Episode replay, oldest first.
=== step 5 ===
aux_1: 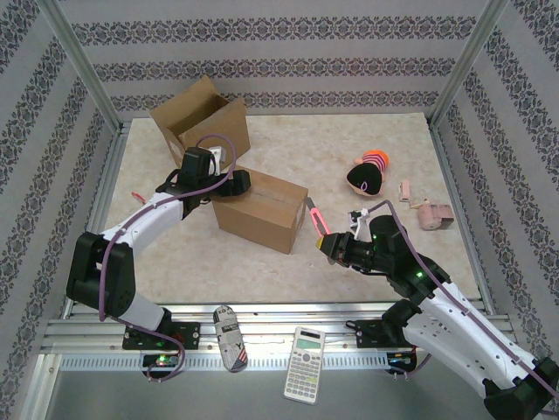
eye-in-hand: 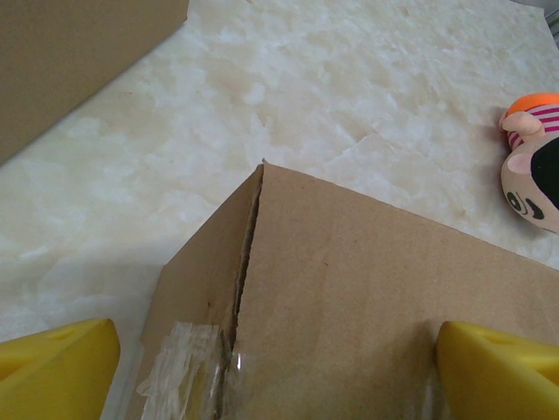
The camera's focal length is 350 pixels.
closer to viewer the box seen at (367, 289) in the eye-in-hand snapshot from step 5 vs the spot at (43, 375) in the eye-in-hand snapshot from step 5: the spot at (43, 375) in the eye-in-hand snapshot from step 5
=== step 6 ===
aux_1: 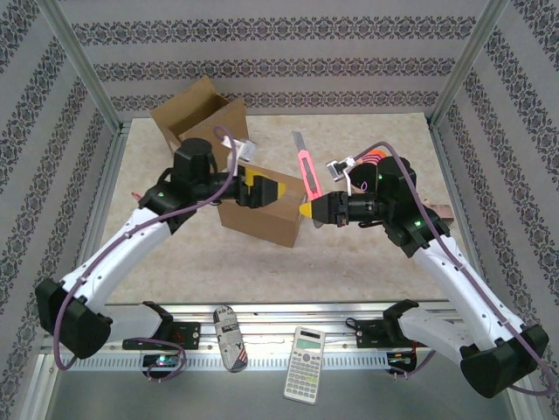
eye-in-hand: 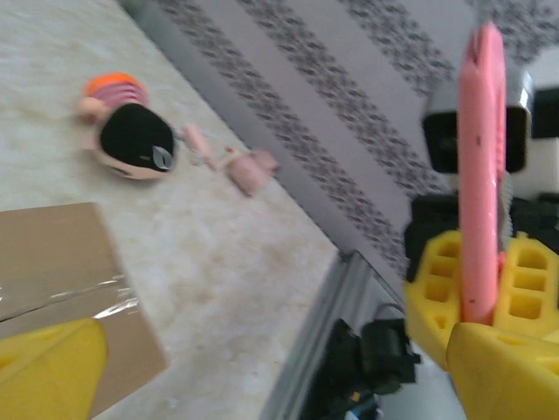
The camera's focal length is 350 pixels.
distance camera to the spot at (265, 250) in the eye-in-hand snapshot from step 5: 8.4 cm
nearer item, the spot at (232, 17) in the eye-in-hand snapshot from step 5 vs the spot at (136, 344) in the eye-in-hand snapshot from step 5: the spot at (136, 344) in the eye-in-hand snapshot from step 5
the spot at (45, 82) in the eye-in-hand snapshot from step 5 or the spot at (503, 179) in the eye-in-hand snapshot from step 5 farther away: the spot at (503, 179) in the eye-in-hand snapshot from step 5
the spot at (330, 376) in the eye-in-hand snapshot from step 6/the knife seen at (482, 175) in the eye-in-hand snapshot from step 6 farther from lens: the spot at (330, 376) in the eye-in-hand snapshot from step 6
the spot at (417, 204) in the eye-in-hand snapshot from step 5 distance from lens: 33.6 cm
